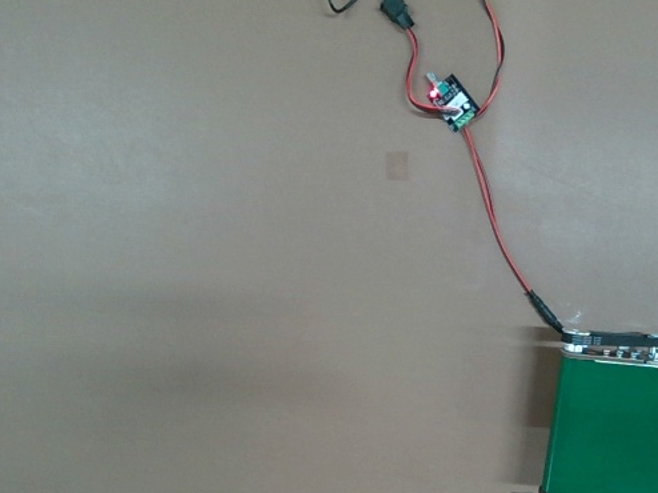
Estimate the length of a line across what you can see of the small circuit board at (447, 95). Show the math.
True size ≈ 6.4 cm
Edges: (430, 73), (468, 122)
Size in the image = √((468 − 430)² + (122 − 73)²) = 62 px
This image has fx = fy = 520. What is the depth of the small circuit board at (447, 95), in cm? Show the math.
Depth = focal length × true size ÷ size in the image = 520 × 6.4 ÷ 62 = 53.7 cm
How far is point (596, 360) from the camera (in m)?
0.518
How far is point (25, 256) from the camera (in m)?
0.562
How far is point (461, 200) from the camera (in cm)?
56.0
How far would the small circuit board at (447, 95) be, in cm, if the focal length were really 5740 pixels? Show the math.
Depth = focal length × true size ÷ size in the image = 5740 × 6.4 ÷ 62 = 592.5 cm
